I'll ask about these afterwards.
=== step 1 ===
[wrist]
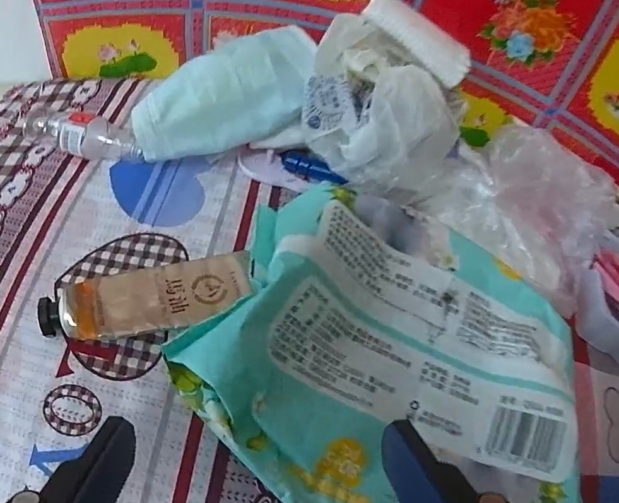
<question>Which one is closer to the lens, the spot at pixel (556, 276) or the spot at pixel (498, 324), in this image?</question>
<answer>The spot at pixel (498, 324).</answer>
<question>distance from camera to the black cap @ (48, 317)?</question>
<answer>145 millimetres.</answer>
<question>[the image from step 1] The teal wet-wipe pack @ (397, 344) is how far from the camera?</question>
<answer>173 millimetres.</answer>
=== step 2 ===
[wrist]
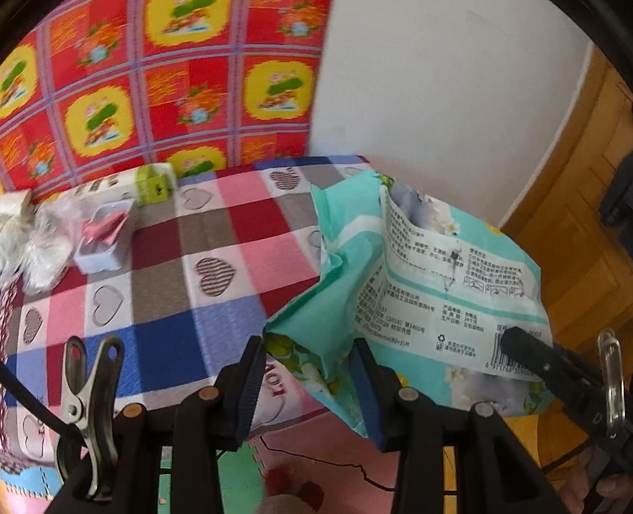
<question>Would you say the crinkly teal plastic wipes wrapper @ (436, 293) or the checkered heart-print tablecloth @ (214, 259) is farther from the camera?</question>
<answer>The checkered heart-print tablecloth.</answer>
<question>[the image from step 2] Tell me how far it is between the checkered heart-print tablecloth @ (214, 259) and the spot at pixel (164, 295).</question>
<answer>76 millimetres.</answer>
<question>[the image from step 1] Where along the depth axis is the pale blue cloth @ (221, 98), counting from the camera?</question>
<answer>209 millimetres.</answer>
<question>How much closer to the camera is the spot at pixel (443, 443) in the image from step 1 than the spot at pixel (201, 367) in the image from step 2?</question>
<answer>66 millimetres.</answer>
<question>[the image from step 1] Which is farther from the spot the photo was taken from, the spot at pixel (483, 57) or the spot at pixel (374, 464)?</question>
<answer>The spot at pixel (483, 57).</answer>
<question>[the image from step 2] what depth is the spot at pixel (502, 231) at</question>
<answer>1331 millimetres.</answer>
